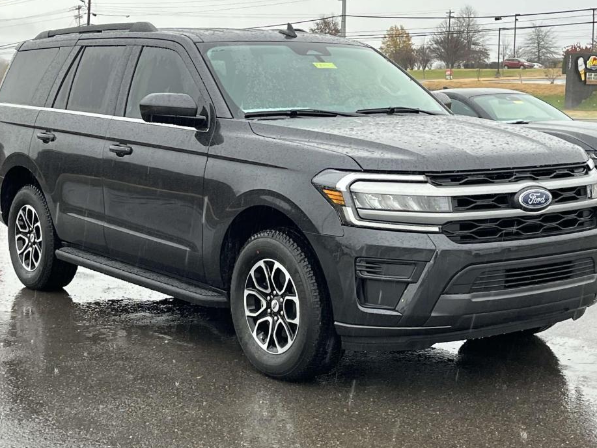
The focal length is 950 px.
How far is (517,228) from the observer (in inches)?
184

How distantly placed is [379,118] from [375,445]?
7.15 ft

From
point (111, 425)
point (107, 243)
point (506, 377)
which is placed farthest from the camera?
point (107, 243)

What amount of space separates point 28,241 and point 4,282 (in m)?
0.66

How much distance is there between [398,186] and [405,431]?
114 cm

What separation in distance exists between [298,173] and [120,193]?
1.76m

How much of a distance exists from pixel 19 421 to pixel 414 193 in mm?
2153

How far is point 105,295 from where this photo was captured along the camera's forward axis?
7438mm

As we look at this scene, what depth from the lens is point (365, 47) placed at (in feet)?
22.4

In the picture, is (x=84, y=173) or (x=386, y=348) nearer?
(x=386, y=348)

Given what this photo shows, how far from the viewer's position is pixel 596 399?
481cm

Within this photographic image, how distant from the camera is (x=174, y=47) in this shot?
19.8 ft

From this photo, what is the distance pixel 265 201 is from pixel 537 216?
4.57 ft

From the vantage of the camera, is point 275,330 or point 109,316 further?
point 109,316

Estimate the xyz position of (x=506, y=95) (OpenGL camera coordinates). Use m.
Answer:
(2.73, 1.68, -12.41)

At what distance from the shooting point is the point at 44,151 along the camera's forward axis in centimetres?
700

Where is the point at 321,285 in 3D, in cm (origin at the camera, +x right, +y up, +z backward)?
(12, -31, -480)

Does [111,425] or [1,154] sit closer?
[111,425]

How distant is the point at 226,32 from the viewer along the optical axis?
6.26 m

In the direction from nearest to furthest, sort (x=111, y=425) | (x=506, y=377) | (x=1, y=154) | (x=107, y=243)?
(x=111, y=425) < (x=506, y=377) < (x=107, y=243) < (x=1, y=154)

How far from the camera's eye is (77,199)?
21.7 feet

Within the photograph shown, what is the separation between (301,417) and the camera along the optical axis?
179 inches

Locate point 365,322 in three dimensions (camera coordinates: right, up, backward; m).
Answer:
(0.33, -0.48, -4.61)
